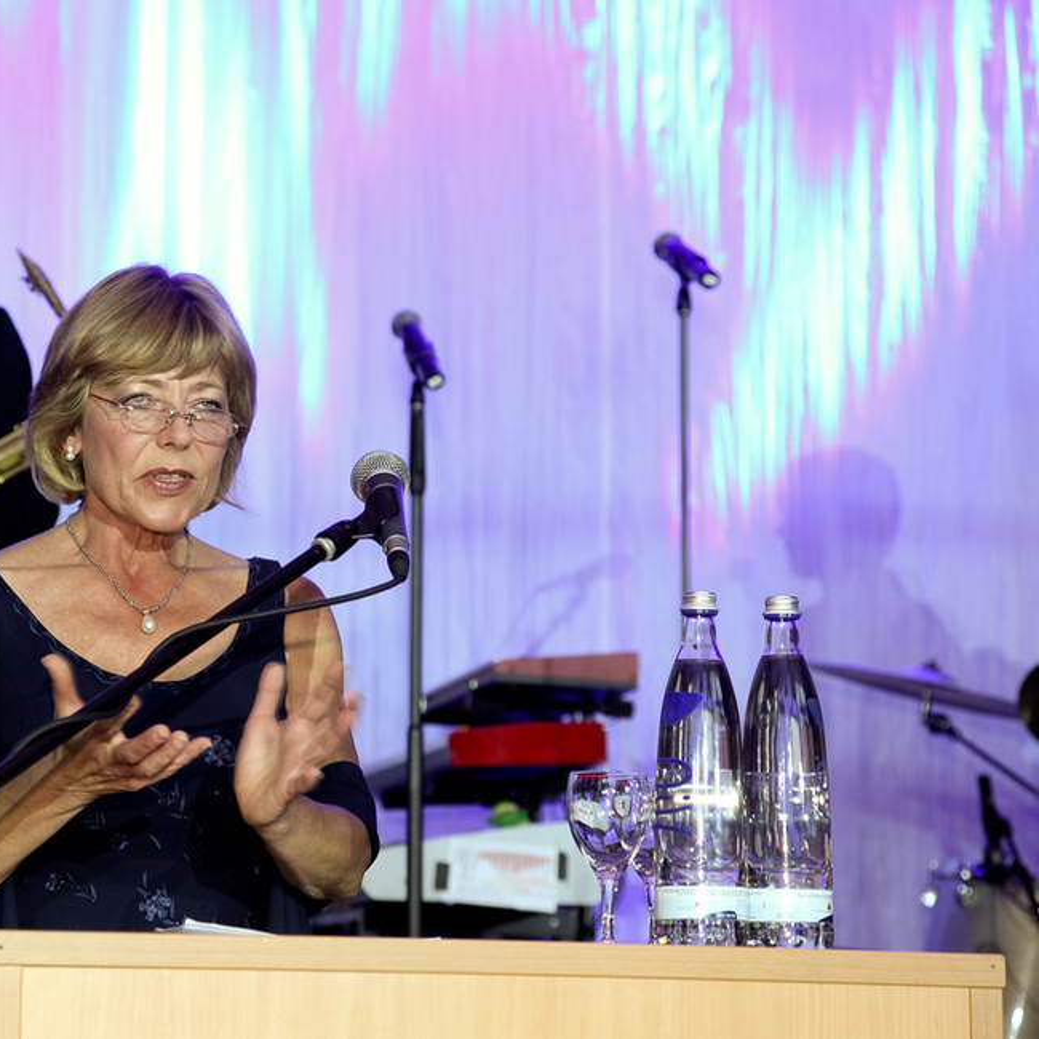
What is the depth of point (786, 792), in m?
2.861
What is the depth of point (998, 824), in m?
8.016
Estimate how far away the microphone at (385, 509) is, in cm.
299.8
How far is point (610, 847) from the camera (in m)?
2.859
